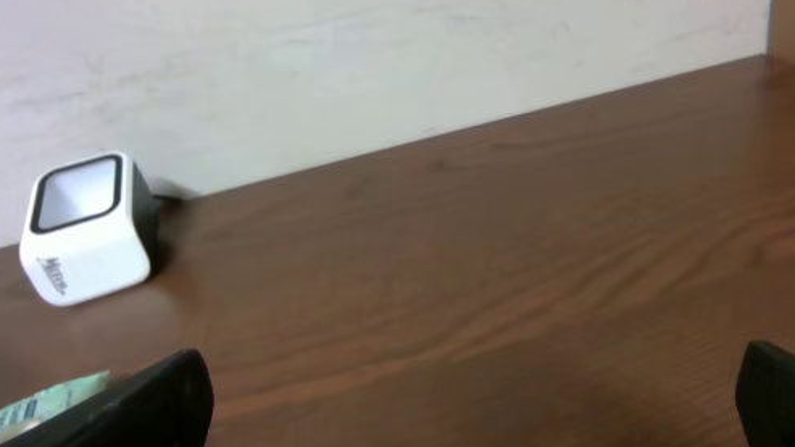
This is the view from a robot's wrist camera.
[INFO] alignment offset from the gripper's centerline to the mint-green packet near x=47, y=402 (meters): left: 0.24 and down: 0.16
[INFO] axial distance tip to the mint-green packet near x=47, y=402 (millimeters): 151
